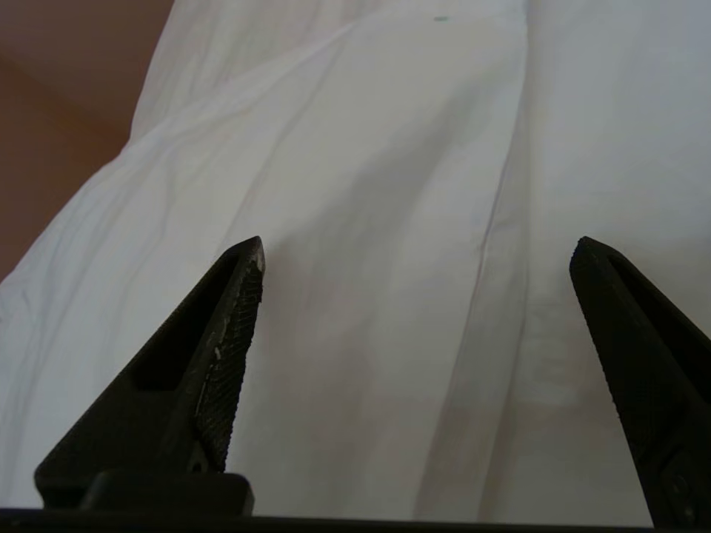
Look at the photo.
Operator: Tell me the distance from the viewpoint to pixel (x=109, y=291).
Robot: 0.207m
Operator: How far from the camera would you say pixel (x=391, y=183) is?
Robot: 0.147m
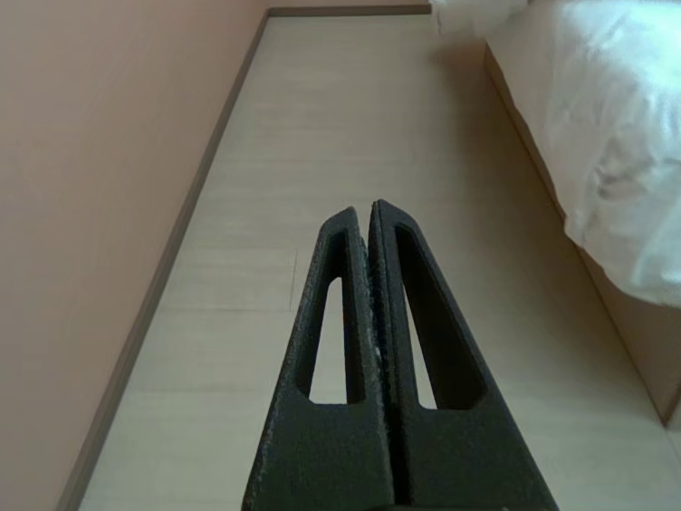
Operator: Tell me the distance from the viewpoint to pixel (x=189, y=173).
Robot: 1.405m
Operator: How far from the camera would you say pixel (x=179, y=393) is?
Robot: 0.985m
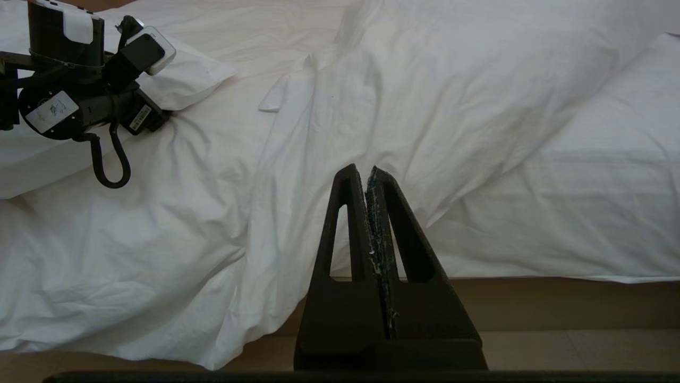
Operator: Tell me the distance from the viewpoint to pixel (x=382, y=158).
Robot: 0.385m
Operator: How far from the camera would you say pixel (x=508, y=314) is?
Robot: 0.783m
